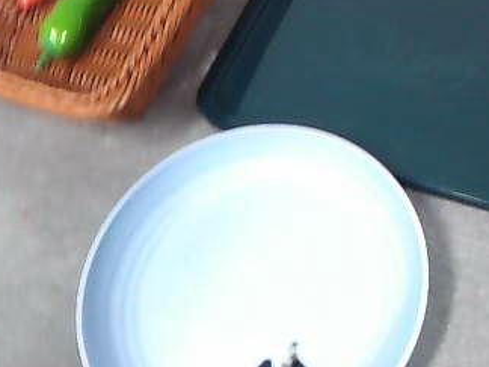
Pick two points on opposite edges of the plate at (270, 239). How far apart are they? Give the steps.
Physical size ≈ 19.7 cm
Edges: (76, 316), (424, 249)
Apparent size = sqrt((424 - 76)^2 + (316 - 249)^2) = 354 px
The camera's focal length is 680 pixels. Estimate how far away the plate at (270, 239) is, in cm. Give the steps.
Depth = focal length * physical size / apparent size = 680 * 19.7 / 354 = 37.8 cm
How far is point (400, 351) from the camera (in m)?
0.336
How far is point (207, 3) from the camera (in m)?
0.487
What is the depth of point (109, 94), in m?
0.401
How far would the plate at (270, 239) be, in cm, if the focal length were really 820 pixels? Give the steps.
Depth = focal length * physical size / apparent size = 820 * 19.7 / 354 = 45.6 cm
